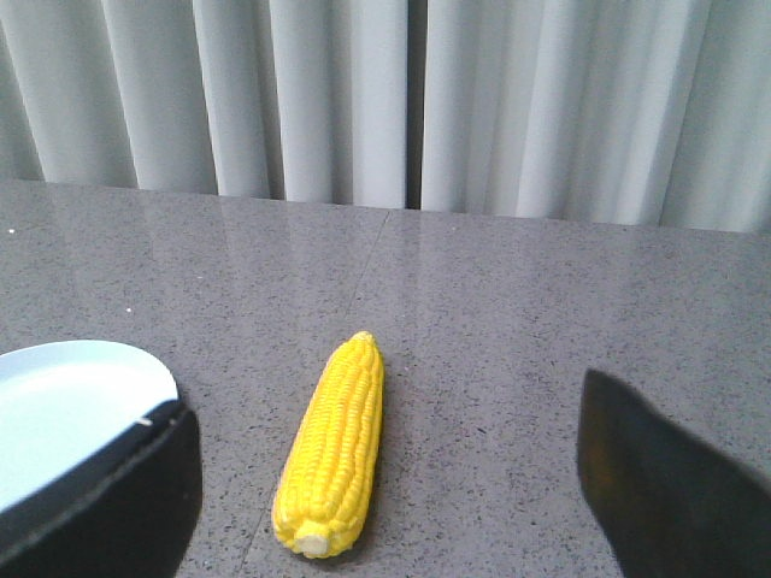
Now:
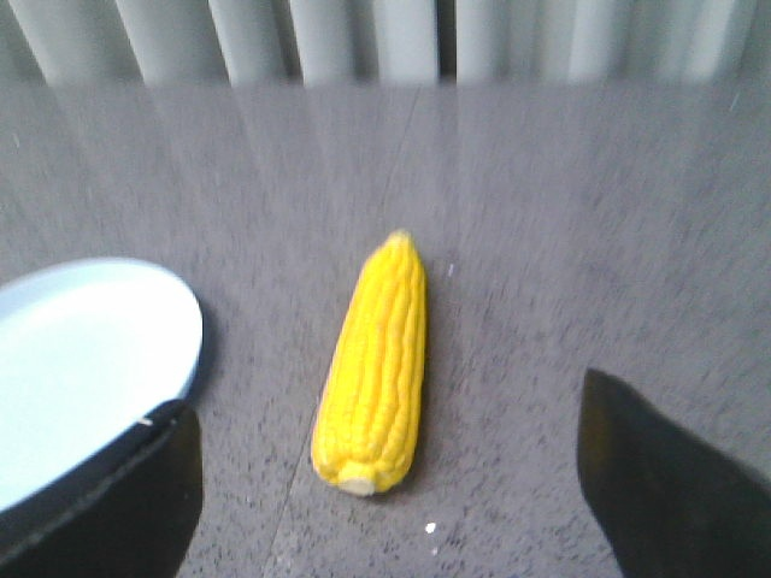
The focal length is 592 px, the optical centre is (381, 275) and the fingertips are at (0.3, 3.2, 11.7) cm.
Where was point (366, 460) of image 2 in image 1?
[322, 518]
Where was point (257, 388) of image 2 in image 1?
[221, 463]
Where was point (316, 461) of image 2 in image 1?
[276, 520]
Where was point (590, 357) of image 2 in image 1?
[524, 450]
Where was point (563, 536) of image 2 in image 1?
out of view
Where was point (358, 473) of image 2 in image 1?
[314, 531]
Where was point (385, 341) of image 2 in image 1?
[346, 417]
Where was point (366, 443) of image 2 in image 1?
[324, 502]
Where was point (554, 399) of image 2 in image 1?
[491, 484]
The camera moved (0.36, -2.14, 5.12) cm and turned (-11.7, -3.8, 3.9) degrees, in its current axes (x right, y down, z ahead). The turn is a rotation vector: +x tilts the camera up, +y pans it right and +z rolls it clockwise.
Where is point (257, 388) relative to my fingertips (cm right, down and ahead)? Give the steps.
Same point in image 1: (221, 463)
Lens distortion: small
Corrected for the turn = (221, 463) rotated by (11.7, 3.8, -3.9) degrees = (277, 343)
Shift in y = 343 - 388 = -45 px
Pixels from centre = 343 - 275 = 68 px
Depth = (focal length * move down - pixels from centre * move ahead) / shift = (592 * (-2.14) - 68 * 5.12) / (-45) = (-1266.88 - 348.16) / (-45) = -1615.04 / (-45) = 35.9 cm
Right of the camera = (x - centre x) * depth / focal length = (257 - 381) * 35.9 / 592 = -7.5 cm
Down from the camera = (y - centre y) * depth / focal length = (388 - 275) * 35.9 / 592 = 6.9 cm
Offset = (right, down, depth) - fingertips = (-7.5, 6.9, 35.9) - (0.3, 3.2, 11.7) = (-7.8, 3.7, 24.2) cm
Between the fingers? no
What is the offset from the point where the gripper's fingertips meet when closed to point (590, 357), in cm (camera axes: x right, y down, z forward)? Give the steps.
Same point in image 1: (524, 450)
Lens distortion: small
Corrected for the turn = (524, 450) rotated by (11.7, 3.8, -3.9) degrees = (568, 315)
Shift in y = 315 - 357 = -42 px
Pixels from centre = 315 - 275 = 40 px
Depth = (focal length * move down - pixels from centre * move ahead) / shift = (592 * (-2.14) - 40 * 5.12) / (-42) = (-1266.88 - 204.8) / (-42) = -1471.68 / (-42) = 35.0 cm
Right of the camera = (x - centre x) * depth / focal length = (590 - 381) * 35.0 / 592 = 12.4 cm
Down from the camera = (y - centre y) * depth / focal length = (357 - 275) * 35.0 / 592 = 4.8 cm
Offset = (right, down, depth) - fingertips = (12.4, 4.8, 35.0) - (0.3, 3.2, 11.7) = (12.1, 1.6, 23.3) cm
Between the fingers? no
